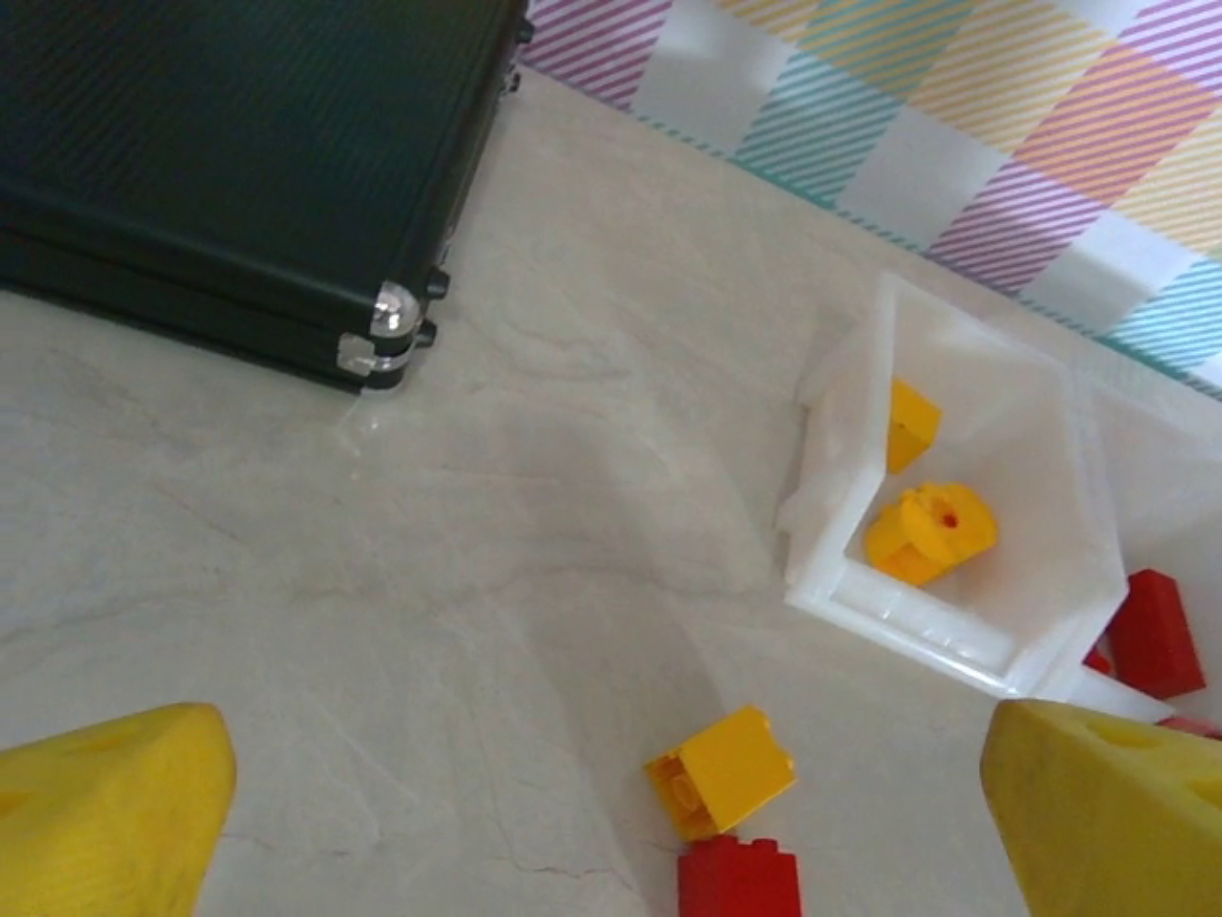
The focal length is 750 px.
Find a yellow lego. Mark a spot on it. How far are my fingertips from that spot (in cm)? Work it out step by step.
Where the fingertips would meet: at (606, 744), depth ≈ 9.3 cm
Yellow lego: at (728, 768), depth ≈ 26.7 cm
Forward = object depth - fingertip depth = 26.7 - 9.3 = 17.4 cm
Right of the fingertips ≈ 4.5 cm
Down from the fingertips ≈ 7.5 cm
Straight-line distance = √(forward² + right² + down²) = √(17.4² + 4.5² + 7.5²) = 19.5 cm
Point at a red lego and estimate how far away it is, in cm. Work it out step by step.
Position in the image: (728, 877)
Edge pixels: (678, 875), (797, 875)
Size in the image = 797 - 678 = 119 px
Actual size ≈ 4.2 cm
Distance = focal length · actual size / size in the image = 750 · 4.2 / 119 = 26.5 cm
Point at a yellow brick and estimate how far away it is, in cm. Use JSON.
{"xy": [913, 415], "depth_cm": 40.7}
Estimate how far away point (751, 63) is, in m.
0.516
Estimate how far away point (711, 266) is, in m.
0.471
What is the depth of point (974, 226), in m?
0.574
